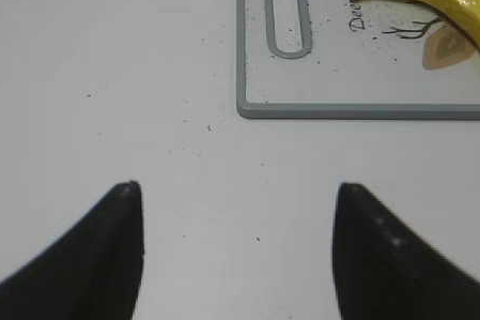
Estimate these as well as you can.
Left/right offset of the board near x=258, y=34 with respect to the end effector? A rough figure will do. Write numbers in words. two centimetres to the right
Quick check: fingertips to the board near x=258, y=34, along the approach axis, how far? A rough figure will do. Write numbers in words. thirty-six centimetres
